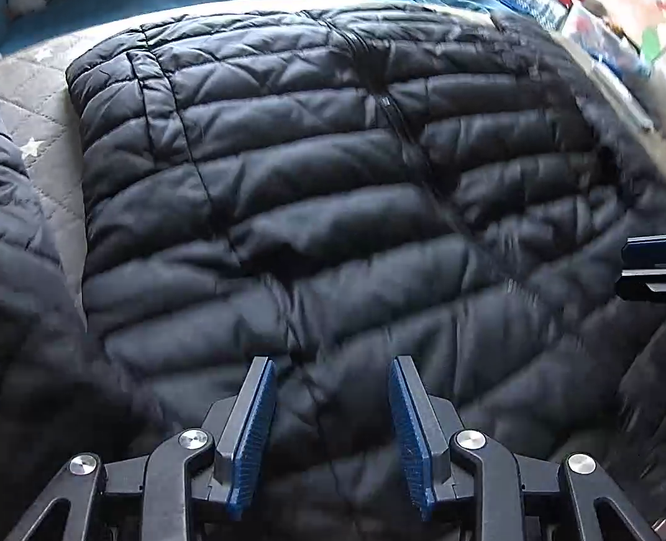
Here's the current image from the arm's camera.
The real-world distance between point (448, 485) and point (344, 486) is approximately 0.080 metres.
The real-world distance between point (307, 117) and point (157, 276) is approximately 0.135 metres.
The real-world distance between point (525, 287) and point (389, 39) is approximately 0.233 metres.
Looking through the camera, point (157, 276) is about 0.159 metres away.
